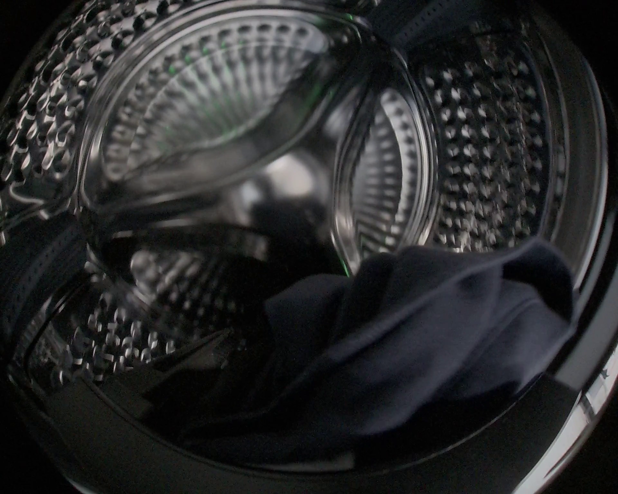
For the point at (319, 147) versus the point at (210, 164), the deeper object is the point at (319, 147).
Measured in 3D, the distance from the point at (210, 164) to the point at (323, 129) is eleven centimetres.
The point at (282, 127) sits thirteen centimetres from the camera.
